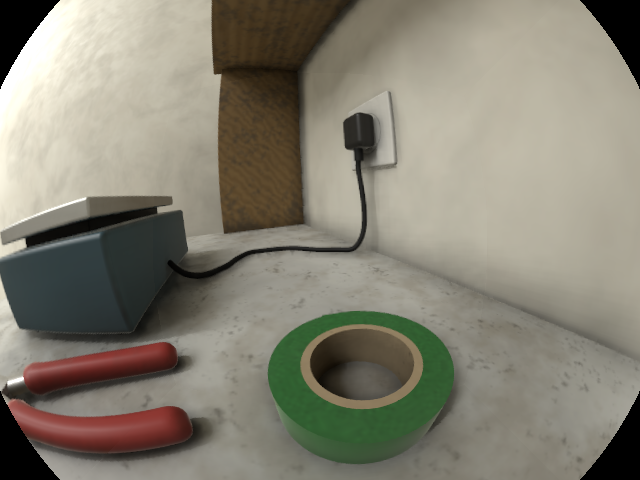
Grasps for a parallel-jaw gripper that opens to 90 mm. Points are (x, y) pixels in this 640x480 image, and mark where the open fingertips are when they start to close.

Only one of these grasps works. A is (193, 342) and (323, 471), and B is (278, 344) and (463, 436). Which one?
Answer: B

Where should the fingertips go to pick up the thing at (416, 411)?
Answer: [[254, 368], [467, 379]]

